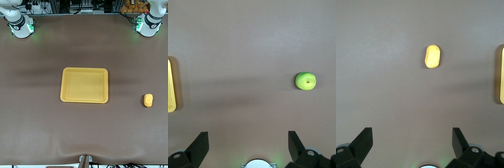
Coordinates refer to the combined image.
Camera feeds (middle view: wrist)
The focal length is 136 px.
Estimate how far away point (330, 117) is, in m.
0.65
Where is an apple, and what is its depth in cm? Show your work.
Pixel: (305, 81)
Opposite edges: (295, 81), (316, 81)
Apparent size = 316 − 295 = 21 px
True size ≈ 8.2 cm
Depth = focal length × true size ÷ apparent size = 136 × 8.2 ÷ 21 = 53.1 cm
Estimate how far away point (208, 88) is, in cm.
64.3
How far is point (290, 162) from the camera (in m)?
0.09
